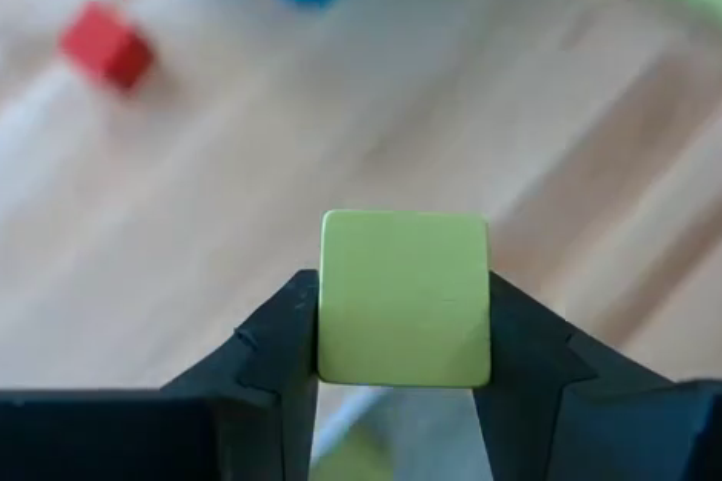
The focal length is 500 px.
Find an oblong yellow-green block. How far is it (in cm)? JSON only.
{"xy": [403, 312], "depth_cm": 8.7}
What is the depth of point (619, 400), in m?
0.053
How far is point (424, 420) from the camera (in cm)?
23.6
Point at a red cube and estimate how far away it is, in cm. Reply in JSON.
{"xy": [103, 43], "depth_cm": 23.3}
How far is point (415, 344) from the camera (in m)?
0.086
